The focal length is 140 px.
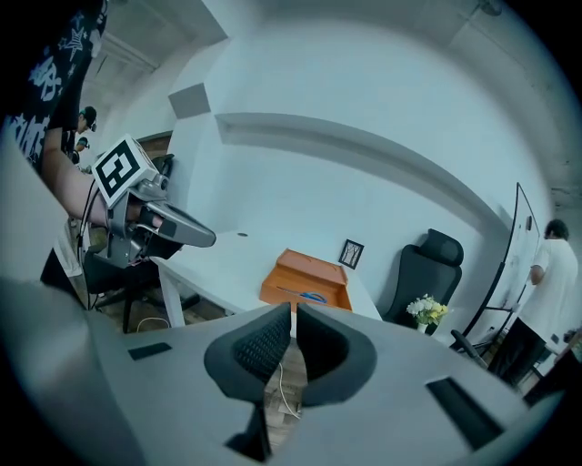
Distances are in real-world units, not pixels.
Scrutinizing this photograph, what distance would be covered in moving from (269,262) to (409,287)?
0.885m

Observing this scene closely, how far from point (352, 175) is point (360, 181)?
6.5 centimetres

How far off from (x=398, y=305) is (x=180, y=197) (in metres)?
1.635

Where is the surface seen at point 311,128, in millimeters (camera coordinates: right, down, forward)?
(119, -644, 734)

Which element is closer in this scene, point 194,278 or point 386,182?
point 194,278

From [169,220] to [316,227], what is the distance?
2.610 feet

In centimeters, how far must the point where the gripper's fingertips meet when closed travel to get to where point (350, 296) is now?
49.7

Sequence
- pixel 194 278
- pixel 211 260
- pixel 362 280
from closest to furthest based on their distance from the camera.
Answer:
1. pixel 194 278
2. pixel 211 260
3. pixel 362 280

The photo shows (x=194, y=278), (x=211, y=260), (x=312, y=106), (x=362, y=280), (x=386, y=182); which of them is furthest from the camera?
(x=362, y=280)

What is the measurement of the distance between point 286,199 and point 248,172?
1.114ft

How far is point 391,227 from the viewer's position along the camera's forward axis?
78.2 centimetres

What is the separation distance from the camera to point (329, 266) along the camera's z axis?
1.804 feet

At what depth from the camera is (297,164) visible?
82.7cm

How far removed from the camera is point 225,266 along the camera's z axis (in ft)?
1.502

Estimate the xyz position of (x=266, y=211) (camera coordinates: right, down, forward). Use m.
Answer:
(-0.171, -0.139, 0.910)

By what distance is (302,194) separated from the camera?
2.796ft

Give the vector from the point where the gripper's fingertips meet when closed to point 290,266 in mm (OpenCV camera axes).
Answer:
(1, 61, 350)

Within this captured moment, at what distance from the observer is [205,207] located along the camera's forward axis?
96.6cm

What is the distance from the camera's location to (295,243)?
0.909 m

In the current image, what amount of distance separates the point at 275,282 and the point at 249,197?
0.675 metres

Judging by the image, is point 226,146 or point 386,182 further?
point 226,146

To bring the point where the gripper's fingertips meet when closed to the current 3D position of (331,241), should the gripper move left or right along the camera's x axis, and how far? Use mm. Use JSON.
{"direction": "right", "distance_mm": 259}

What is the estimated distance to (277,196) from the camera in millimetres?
881

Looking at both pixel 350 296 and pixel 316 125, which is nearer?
pixel 350 296

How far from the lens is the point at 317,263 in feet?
1.778

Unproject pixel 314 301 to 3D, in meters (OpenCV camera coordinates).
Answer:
(0.056, 0.177, 0.327)

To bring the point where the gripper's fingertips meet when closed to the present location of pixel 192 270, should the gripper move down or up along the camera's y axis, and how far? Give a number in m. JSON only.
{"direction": "down", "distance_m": 0.066}
